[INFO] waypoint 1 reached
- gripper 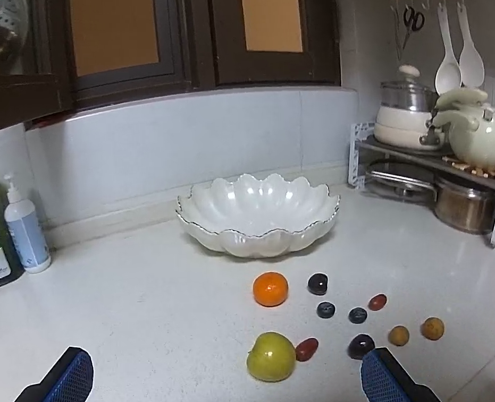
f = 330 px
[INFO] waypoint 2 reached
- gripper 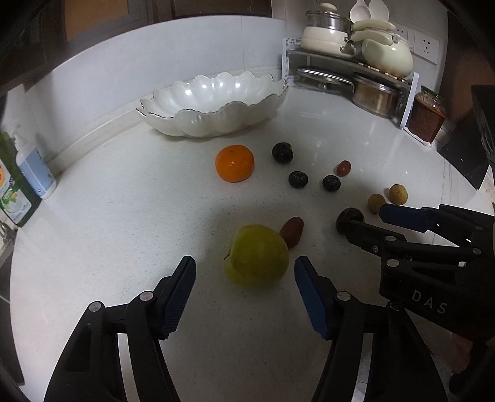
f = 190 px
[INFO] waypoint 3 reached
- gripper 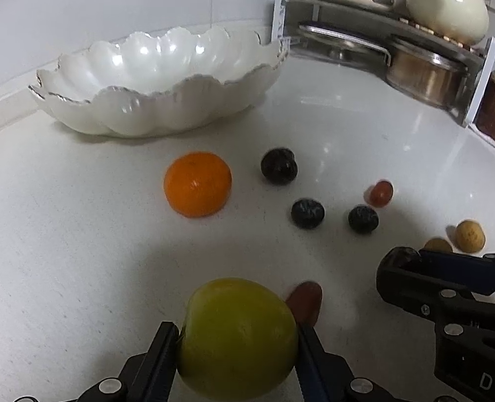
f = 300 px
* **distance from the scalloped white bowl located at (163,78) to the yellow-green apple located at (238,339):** 0.385 metres
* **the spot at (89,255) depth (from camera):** 0.172 metres
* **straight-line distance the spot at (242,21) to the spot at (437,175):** 0.480 metres
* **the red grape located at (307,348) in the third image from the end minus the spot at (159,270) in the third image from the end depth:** -0.178 metres
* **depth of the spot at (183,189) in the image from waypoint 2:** 0.220 metres
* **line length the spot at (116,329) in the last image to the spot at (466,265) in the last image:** 0.187 metres
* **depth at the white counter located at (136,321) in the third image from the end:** 0.375 metres
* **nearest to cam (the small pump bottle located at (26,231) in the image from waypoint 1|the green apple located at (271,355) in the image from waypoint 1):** The green apple
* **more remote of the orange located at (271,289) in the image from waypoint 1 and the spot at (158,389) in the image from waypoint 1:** The orange located at (271,289) in the image from waypoint 1
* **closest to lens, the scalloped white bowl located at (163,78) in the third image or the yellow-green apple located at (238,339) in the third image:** The yellow-green apple
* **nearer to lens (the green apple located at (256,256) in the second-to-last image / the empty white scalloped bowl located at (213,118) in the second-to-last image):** The green apple
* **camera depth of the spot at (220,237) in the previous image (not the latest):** 0.176 metres
